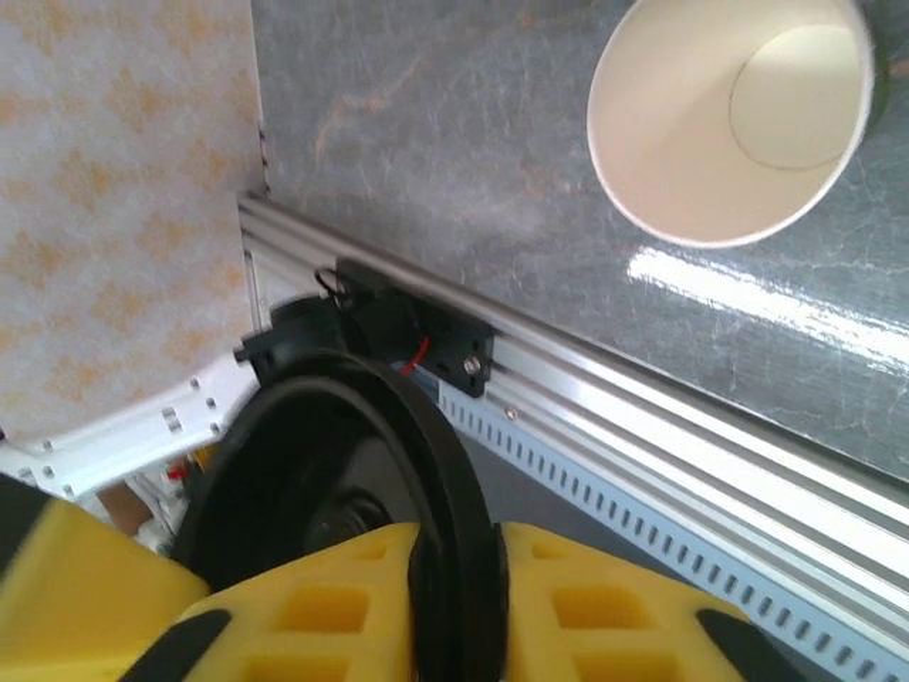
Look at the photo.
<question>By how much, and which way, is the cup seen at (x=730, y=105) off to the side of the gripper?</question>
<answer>Right 0.129 m.</answer>
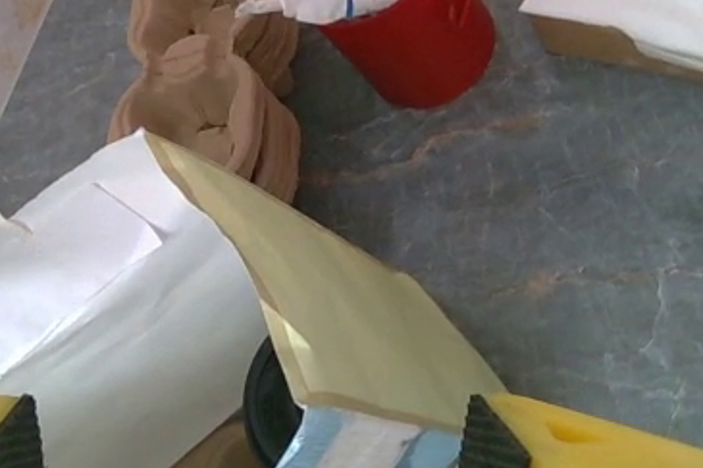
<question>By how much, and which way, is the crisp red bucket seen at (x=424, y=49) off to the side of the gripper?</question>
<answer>Right 0.103 m.</answer>
